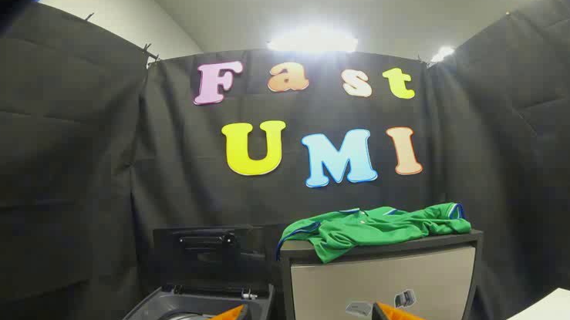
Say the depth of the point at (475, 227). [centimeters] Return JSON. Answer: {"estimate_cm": 91.3}
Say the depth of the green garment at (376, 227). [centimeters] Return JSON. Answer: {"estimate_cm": 45.5}
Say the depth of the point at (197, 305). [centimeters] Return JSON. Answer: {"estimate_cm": 59.0}
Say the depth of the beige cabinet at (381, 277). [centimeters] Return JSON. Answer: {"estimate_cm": 36.5}
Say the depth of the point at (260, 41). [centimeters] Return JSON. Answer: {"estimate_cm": 293.2}
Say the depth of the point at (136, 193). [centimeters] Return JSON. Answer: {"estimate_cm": 105.0}
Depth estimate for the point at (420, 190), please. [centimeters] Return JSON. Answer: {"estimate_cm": 118.0}
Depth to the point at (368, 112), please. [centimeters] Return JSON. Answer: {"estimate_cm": 132.7}
